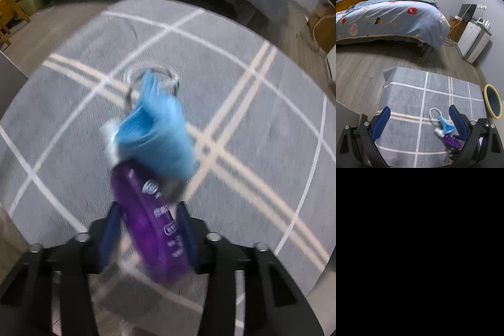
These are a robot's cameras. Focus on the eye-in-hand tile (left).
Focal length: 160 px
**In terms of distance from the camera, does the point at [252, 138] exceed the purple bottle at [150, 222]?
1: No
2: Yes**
2

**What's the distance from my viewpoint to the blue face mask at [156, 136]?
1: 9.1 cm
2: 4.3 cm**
1

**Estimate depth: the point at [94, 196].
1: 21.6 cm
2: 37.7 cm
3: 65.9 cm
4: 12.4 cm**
4

